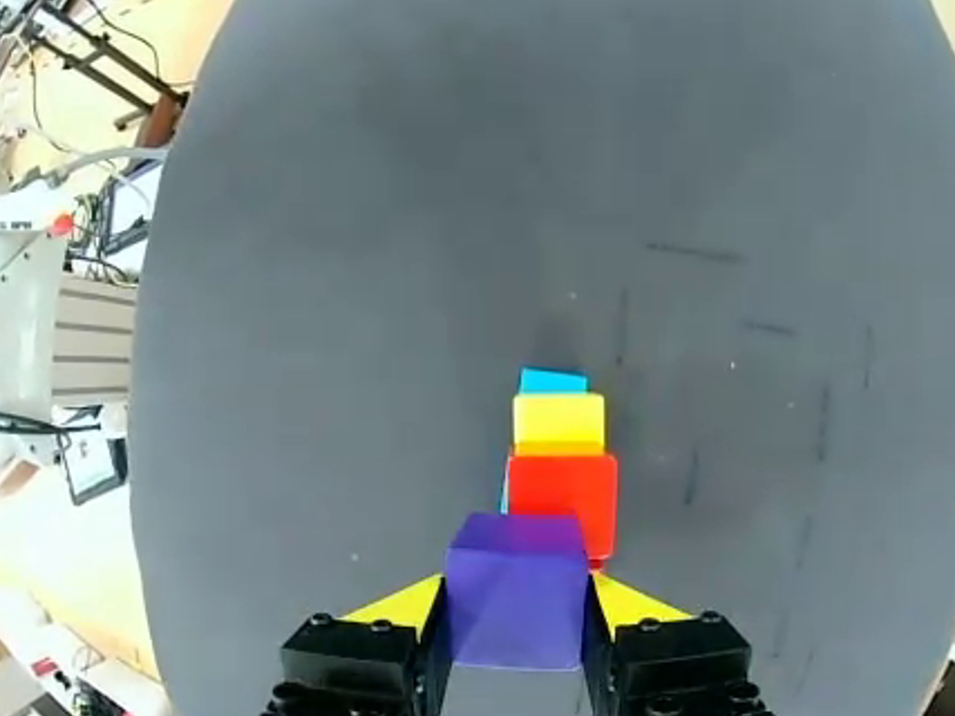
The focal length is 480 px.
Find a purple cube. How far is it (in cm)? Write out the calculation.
Location: (515, 569)
Endpoints: (448, 588), (585, 595)
Size in the image = √((585 − 448)² + (595 − 588)²) = 137 px
Physical size ≈ 2.9 cm
Depth = focal length × physical size ÷ size in the image = 480 × 2.9 ÷ 137 = 10.2 cm
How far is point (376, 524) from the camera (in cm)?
24.9
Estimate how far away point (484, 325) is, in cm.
24.1
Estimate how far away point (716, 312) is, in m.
0.238
